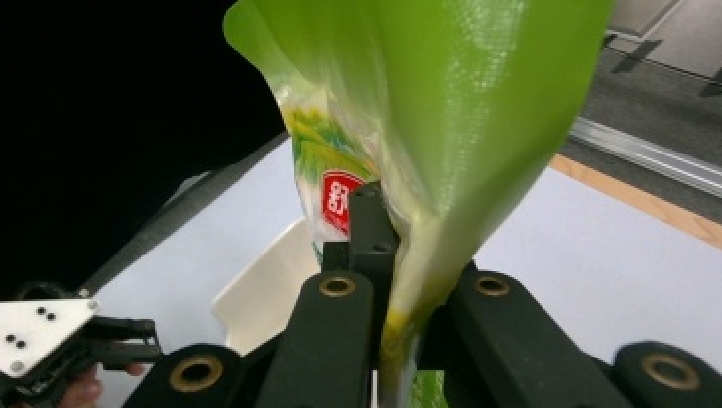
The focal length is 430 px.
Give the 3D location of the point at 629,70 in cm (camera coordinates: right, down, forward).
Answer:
(96.5, -48.1, 153.2)

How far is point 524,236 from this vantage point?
421 mm

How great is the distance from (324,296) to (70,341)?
0.31 metres

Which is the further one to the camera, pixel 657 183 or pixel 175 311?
pixel 657 183

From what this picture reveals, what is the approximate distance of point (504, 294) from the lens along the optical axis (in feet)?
0.24

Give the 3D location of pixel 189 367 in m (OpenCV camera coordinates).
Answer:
(-0.023, 0.022, 0.059)

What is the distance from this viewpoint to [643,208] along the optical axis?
0.41m

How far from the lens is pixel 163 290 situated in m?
0.51

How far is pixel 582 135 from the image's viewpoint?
141.6cm

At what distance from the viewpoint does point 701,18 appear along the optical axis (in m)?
1.56

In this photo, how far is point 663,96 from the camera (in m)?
1.43

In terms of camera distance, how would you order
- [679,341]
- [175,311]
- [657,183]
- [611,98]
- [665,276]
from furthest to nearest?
[611,98]
[657,183]
[175,311]
[665,276]
[679,341]

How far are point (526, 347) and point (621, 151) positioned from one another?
4.959 ft

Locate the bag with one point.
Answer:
(441, 98)

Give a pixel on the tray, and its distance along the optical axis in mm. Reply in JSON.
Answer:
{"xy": [254, 298], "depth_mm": 384}

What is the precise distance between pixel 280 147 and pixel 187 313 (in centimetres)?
25.2

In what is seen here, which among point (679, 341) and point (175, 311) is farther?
point (175, 311)

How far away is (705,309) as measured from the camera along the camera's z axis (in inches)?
13.27
